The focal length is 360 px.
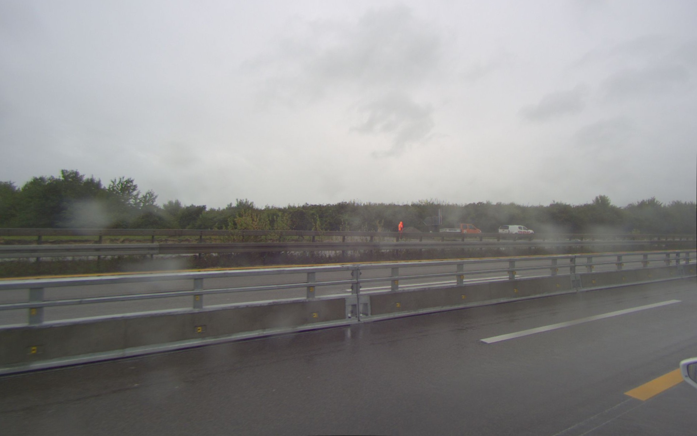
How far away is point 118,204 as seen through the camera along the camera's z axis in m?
47.3

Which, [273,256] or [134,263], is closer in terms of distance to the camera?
[134,263]

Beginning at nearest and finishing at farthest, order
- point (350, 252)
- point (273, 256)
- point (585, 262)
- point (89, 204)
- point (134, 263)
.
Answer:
point (585, 262) → point (134, 263) → point (273, 256) → point (350, 252) → point (89, 204)

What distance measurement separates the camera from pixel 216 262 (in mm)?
11489

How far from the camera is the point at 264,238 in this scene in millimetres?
12391

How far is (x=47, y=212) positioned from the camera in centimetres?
4579

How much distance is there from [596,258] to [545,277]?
2.28 meters

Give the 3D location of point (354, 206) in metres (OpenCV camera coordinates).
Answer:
(0.48, -2.40, 61.73)

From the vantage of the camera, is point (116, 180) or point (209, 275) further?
point (116, 180)

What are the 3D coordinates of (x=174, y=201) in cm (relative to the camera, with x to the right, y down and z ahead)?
(-3836, -393, 7774)

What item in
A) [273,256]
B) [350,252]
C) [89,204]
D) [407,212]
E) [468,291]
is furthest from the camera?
[407,212]

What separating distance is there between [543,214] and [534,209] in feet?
6.66

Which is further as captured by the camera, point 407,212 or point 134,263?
point 407,212

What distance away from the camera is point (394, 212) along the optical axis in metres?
58.2

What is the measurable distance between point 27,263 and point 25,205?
56.6 m

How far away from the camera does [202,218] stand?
66.7 meters

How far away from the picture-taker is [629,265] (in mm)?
11530

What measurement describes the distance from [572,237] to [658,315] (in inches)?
186

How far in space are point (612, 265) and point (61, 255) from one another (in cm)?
1482

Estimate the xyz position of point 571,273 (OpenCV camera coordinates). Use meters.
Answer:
(5.23, 1.20, 8.48)

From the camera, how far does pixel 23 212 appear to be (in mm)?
47233

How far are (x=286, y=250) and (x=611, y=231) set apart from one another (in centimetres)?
1031

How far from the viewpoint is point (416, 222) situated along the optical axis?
5863 cm
